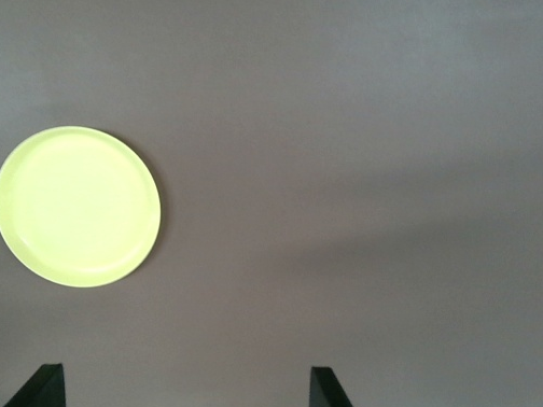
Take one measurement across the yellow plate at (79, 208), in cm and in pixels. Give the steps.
Actual size: about 18.7 cm
Edges: (77, 127), (77, 286)
Size in the image = 286 - 127 = 159 px
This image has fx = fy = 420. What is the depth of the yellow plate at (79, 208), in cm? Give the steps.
Depth = focal length * actual size / size in the image = 420 * 18.7 / 159 = 49.4 cm
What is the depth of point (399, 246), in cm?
51.2
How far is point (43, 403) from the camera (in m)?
0.131
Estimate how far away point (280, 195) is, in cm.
49.1
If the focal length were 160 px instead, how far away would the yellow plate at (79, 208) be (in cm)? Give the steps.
Depth = focal length * actual size / size in the image = 160 * 18.7 / 159 = 18.8 cm
